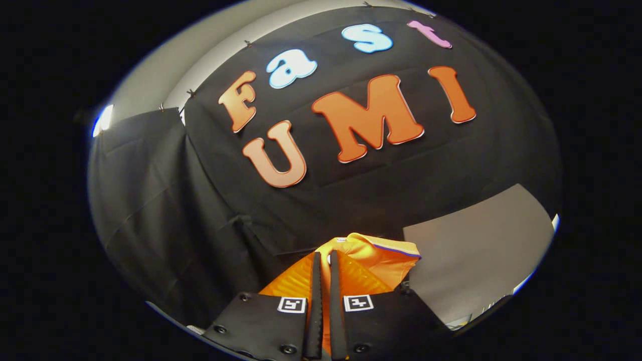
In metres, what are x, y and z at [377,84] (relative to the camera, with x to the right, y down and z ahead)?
(0.200, -0.437, 0.476)

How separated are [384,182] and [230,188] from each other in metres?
0.81

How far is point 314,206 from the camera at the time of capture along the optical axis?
0.80m

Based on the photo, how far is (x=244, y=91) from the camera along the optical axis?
0.58m

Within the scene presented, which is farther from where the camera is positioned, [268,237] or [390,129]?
[268,237]

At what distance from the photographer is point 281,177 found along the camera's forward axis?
2.484 feet

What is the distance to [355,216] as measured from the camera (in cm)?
78.6

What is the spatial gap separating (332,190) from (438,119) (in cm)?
60.4

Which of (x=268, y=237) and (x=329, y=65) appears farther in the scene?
(x=268, y=237)

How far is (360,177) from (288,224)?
53.0cm

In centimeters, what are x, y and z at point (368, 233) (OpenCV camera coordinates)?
(23.4, 30.8, 82.7)

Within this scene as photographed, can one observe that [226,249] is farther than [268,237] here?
No

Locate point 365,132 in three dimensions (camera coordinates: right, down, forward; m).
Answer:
(0.154, -0.232, 0.584)

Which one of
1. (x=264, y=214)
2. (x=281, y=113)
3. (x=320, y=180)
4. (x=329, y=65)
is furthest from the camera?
(x=264, y=214)

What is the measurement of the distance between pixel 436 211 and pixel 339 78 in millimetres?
844

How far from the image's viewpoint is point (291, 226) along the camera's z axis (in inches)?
36.01

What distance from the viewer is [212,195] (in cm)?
75.6

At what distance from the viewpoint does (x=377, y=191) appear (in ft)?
2.30

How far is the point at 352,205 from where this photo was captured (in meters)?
0.76

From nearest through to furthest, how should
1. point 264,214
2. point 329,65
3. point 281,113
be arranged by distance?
point 329,65 → point 281,113 → point 264,214

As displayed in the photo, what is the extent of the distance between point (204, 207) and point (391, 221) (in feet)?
3.33

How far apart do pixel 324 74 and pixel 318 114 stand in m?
0.20

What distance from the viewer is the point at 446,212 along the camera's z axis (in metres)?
0.67
